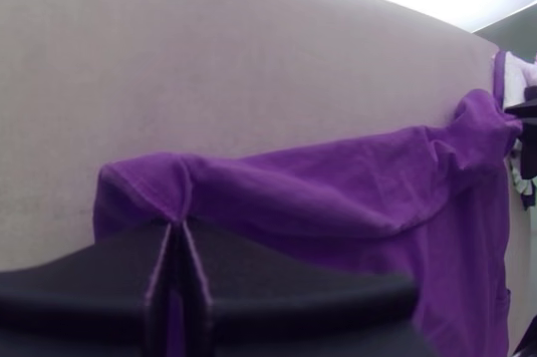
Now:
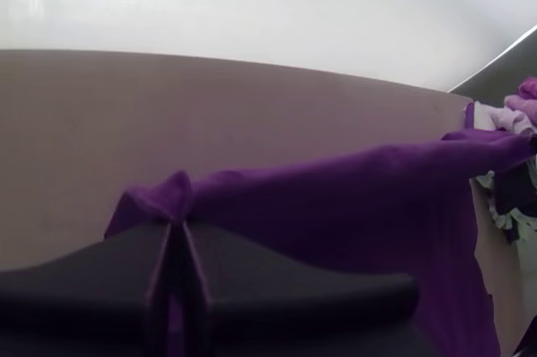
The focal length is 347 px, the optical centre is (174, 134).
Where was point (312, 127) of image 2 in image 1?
[353, 61]
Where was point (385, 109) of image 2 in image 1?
[426, 46]
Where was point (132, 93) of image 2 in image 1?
[119, 7]
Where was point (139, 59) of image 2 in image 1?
out of view
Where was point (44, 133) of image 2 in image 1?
out of view
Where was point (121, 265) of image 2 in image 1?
on the gripper
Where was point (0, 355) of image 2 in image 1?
on the gripper
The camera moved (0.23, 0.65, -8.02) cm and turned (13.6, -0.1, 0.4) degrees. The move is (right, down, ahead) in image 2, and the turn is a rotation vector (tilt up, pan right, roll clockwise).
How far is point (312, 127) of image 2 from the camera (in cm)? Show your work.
In image 1: (353, 61)
Lens distortion: too large to triangulate
Estimated depth ≈ 33.2 cm
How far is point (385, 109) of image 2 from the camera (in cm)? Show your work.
In image 1: (426, 46)
Lens distortion: too large to triangulate
Estimated depth ≈ 40.6 cm
